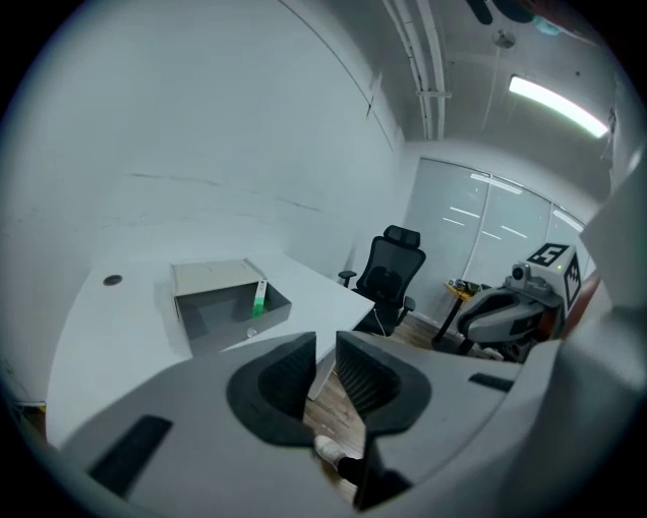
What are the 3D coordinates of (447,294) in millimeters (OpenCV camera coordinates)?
(1646, 477, 1686)

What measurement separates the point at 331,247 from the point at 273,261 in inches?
23.91

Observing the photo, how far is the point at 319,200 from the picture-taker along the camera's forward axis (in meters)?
0.919

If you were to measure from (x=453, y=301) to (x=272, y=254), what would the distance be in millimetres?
2260

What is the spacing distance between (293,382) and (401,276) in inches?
51.30

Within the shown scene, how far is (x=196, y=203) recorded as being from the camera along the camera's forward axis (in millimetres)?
430

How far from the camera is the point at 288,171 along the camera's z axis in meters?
0.672

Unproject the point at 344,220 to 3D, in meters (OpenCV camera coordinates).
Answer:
(0.170, -0.316, 1.217)

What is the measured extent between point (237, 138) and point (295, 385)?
710 mm

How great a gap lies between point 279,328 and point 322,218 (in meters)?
0.821

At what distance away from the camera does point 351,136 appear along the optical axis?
35.54 inches

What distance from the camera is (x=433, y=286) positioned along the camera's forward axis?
178.5cm

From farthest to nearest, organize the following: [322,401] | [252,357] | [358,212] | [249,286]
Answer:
[358,212]
[322,401]
[249,286]
[252,357]

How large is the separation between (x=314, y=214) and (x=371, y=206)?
873 mm

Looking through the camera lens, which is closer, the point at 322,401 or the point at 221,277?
the point at 221,277

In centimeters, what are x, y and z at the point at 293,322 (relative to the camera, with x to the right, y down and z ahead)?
(-7.1, 15.0, 34.5)

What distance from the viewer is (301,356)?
3.51 inches

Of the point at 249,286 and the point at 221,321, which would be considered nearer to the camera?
the point at 221,321

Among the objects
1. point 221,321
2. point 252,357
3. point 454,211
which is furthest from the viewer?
point 454,211

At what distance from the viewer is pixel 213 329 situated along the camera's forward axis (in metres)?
0.244

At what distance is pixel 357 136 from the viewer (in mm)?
948

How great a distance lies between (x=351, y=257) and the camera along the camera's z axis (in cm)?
158.9

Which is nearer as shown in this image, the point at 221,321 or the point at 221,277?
the point at 221,321
